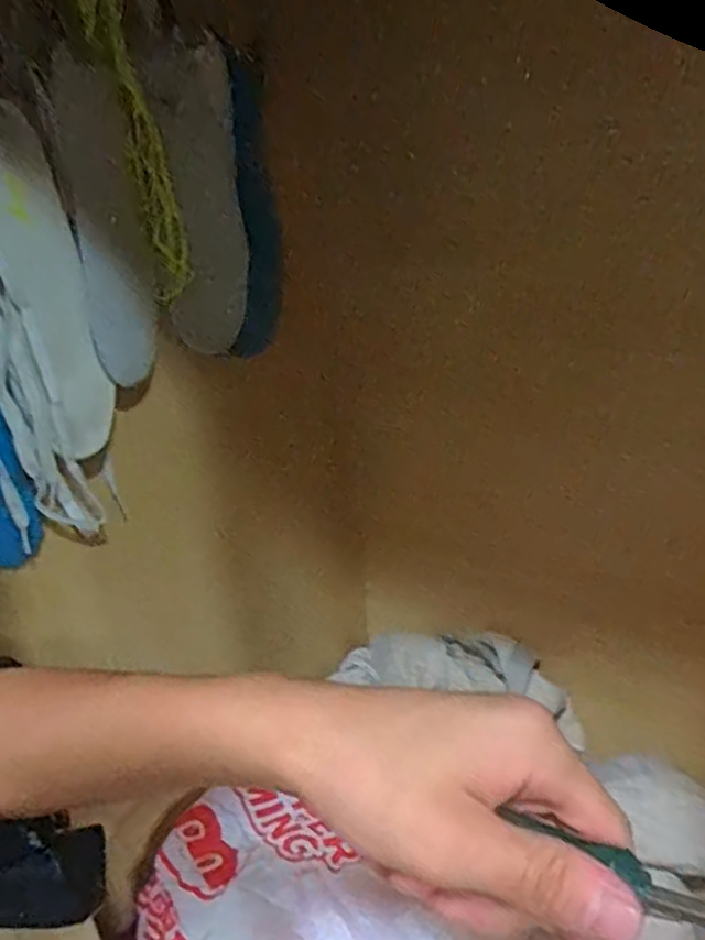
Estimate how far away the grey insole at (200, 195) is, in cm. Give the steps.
Edges: (181, 44), (218, 356)
True span: about 28.8 cm
Span in pixels = sqrt((218 - 181)^2 + (356 - 44)^2) = 314 px
Focal length: about 720 px
Distance from the camera = focal length * true span / span in pixels = 720 * 28.8 / 314 = 66.0 cm
